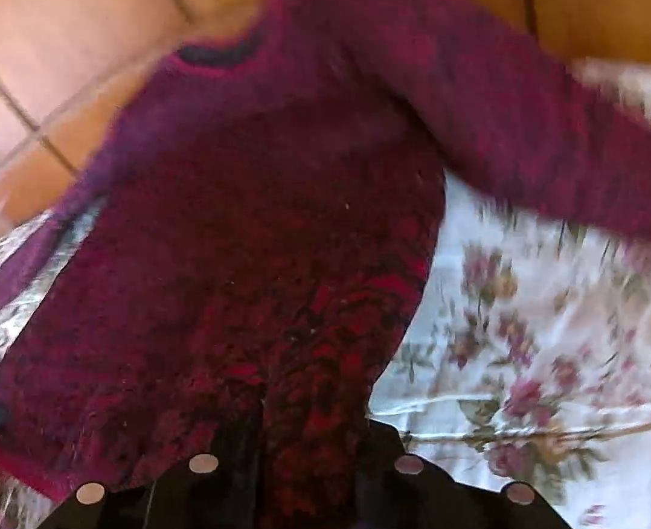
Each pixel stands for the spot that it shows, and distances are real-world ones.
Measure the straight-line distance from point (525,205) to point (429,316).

11.2 cm.

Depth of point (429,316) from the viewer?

21.9 cm.

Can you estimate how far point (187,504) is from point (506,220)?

25.2 cm.

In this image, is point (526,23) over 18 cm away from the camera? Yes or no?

Yes.

